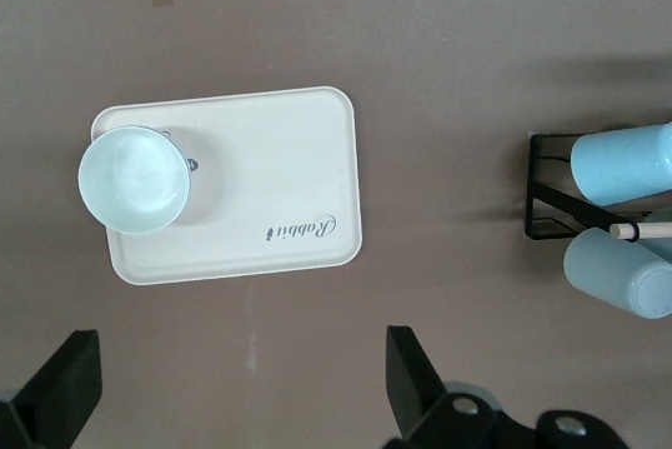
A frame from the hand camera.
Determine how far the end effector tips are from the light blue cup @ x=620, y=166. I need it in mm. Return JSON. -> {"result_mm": 445}
